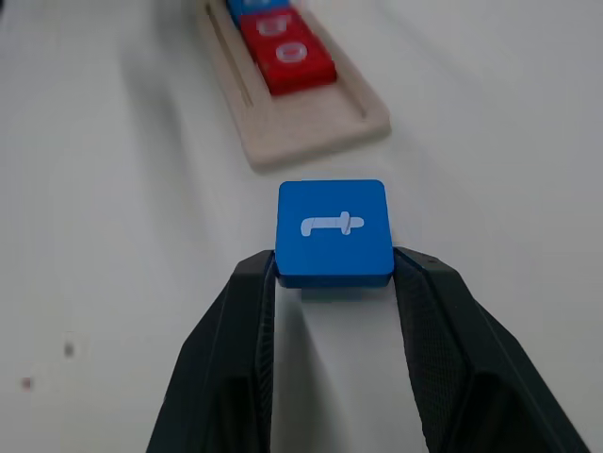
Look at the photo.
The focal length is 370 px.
Query: Which object lies further away from the lens, the point at column 366, row 277 or the point at column 472, row 305?
Result: the point at column 366, row 277
Query: Depth to the point at column 156, row 86, please.
Result: 19.0 cm
Query: At what distance from the camera does the point at column 319, row 343 appear?
Result: 10.9 cm
Query: Estimate depth: the point at column 364, row 126.
Result: 15.7 cm
Query: I want the one farther from the camera, the point at column 376, row 116 or the point at column 301, row 414.
Result: the point at column 376, row 116
